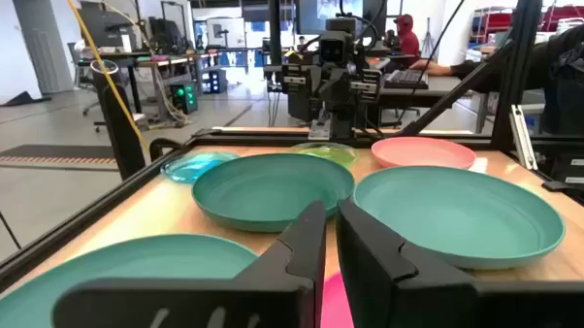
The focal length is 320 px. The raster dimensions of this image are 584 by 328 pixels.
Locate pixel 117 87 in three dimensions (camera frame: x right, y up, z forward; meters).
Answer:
(-0.728, 0.319, 1.327)

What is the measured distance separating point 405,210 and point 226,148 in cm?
46.0

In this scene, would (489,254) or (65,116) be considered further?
(65,116)

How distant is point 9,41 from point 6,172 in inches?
121.02

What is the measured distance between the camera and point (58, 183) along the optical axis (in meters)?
2.799

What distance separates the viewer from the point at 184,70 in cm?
475.7

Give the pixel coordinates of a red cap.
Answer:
(404, 18)

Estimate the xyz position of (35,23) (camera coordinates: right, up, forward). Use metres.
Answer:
(-4.092, 2.237, 5.088)

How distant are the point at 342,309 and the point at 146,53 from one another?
4.361 meters

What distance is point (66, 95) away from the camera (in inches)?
224.04

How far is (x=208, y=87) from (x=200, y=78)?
286 millimetres

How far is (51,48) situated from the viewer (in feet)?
17.306

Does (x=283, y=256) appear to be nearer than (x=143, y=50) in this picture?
Yes

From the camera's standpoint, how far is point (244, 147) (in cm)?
78.4

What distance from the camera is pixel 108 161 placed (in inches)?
128.75

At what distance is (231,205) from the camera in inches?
19.47

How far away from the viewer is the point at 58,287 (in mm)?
298

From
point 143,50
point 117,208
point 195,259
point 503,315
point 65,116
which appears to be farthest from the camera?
point 65,116
